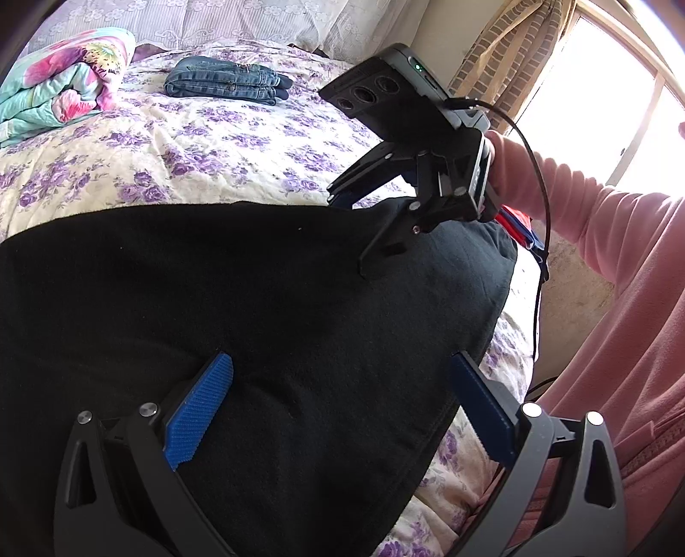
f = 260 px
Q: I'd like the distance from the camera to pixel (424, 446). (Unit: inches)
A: Somewhere near 4.7 inches.
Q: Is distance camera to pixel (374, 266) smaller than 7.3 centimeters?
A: No
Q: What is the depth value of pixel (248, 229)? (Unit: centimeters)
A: It's about 15.1 centimeters away.
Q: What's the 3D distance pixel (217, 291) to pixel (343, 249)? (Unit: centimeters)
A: Roughly 9.9 centimeters.
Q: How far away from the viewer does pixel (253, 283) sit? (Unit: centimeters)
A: That's 14.0 centimeters.
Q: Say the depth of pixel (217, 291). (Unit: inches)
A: 4.9 inches from the camera.
